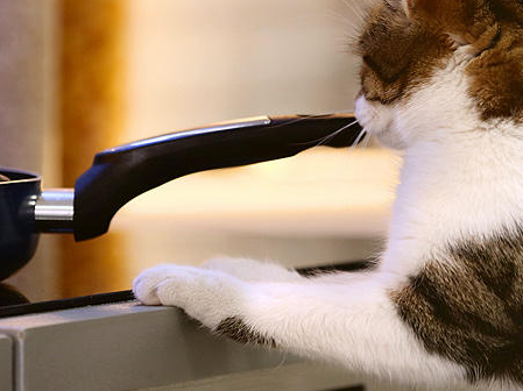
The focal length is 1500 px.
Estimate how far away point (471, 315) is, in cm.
82.8
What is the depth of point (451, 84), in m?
0.892
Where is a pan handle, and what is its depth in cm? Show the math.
Location: (197, 156)
Edge pixels: (75, 196), (351, 114)
Size in the image = √((351 - 75)² + (196 - 114)²) = 288 px
True size ≈ 16.9 cm
Depth = focal length · true size / size in the image = 1500 · 16.9 / 288 = 88.0 cm
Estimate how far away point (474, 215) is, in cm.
85.1
